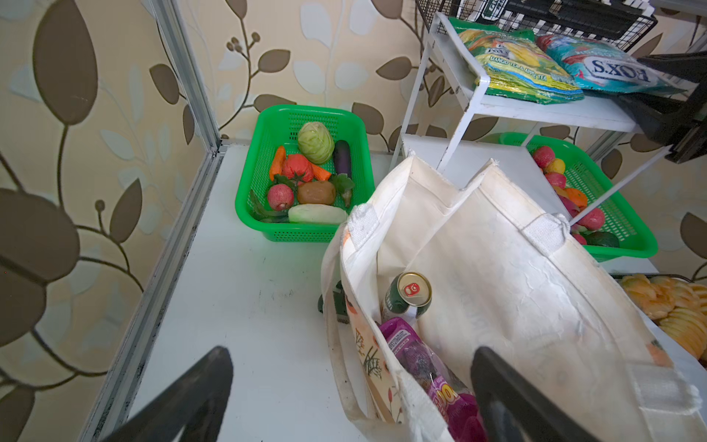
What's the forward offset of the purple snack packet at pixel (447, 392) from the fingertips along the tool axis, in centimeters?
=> Approx. 9.5 cm.
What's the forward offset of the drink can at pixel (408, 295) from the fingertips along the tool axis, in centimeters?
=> Approx. 22.1 cm.
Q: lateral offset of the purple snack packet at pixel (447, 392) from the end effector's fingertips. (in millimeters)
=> Approximately 103 mm right.
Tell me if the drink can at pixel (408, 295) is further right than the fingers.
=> yes
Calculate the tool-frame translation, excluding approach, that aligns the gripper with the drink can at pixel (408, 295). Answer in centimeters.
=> Go 8.7 cm right and 17.1 cm down.
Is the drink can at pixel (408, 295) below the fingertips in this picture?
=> No.
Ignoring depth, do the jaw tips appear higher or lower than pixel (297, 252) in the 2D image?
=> The jaw tips are lower in the 2D image.
